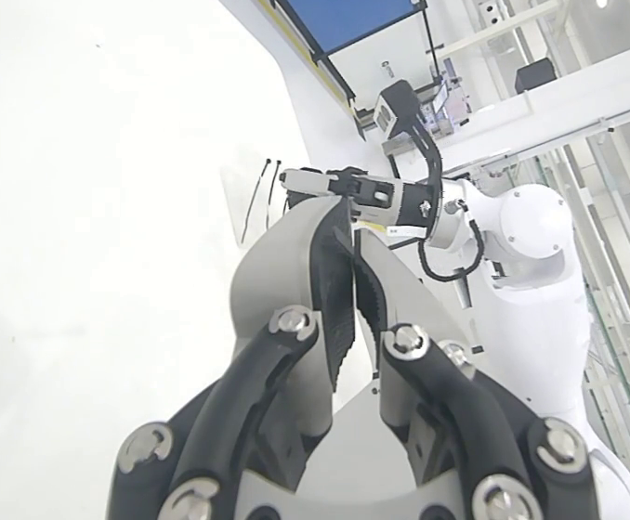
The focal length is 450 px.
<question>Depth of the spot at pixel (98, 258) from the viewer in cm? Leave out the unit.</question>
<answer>29.1</answer>
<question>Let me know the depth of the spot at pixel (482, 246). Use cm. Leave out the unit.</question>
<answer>39.8</answer>
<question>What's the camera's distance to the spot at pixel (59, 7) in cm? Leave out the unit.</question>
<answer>31.1</answer>
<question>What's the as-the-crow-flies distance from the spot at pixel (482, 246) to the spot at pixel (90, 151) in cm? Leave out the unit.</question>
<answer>33.7</answer>
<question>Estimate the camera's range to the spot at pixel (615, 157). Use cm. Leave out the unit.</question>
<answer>423.7</answer>
